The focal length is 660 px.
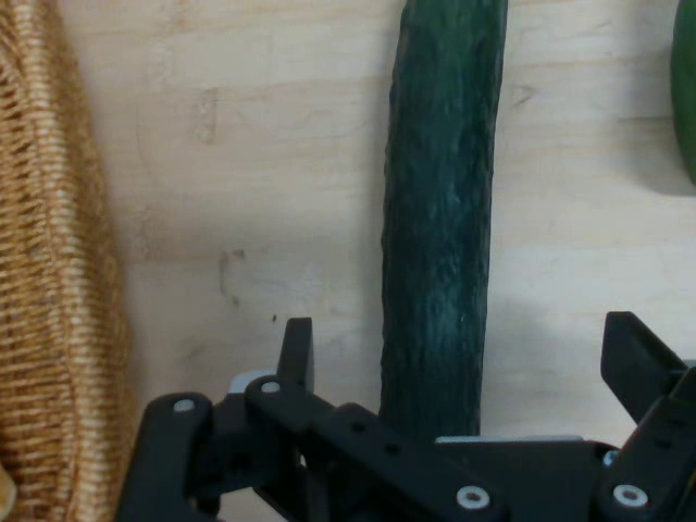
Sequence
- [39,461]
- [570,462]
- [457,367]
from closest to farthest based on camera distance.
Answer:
[570,462] < [457,367] < [39,461]

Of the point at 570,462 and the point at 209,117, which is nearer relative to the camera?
the point at 570,462

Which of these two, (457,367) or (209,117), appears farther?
(209,117)

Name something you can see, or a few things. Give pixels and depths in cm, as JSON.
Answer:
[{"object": "cucumber", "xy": [442, 218], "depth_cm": 21.4}]

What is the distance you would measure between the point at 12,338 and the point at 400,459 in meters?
0.206

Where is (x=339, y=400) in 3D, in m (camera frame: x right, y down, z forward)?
(-0.003, 0.053, 0.246)

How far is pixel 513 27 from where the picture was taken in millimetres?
256

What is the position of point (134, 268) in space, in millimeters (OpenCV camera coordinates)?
(-85, 3, 263)

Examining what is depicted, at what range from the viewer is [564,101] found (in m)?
0.250

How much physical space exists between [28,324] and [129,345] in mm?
40

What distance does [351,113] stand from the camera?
260 millimetres

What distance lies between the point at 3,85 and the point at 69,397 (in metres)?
0.132

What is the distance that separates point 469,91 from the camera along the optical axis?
0.217 metres

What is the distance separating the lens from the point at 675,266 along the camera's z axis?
23.7 cm

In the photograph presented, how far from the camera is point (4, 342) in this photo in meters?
0.256

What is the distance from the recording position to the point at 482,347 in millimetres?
221

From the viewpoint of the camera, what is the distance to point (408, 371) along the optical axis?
0.214m

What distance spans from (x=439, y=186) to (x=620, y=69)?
9.3 cm
